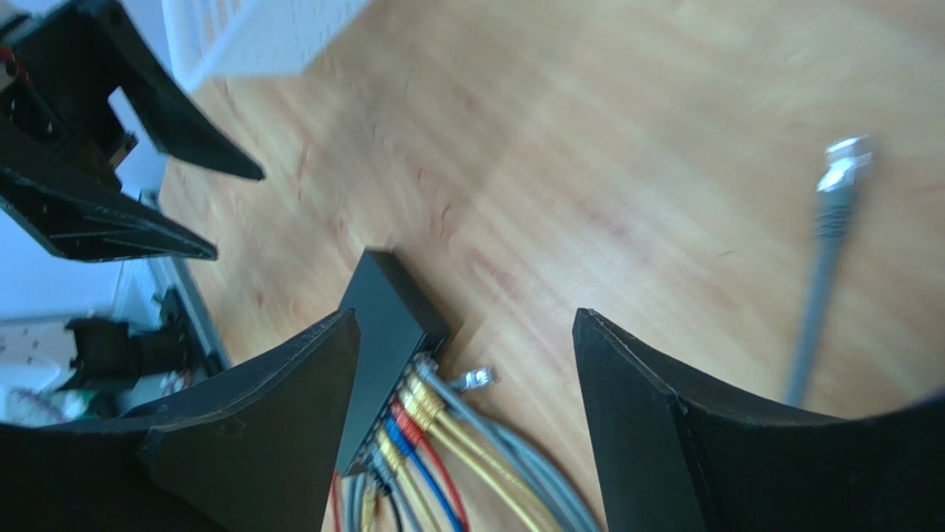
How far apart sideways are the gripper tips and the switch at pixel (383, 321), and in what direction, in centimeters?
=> left: 6.3
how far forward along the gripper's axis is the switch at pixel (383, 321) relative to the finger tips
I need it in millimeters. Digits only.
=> 113
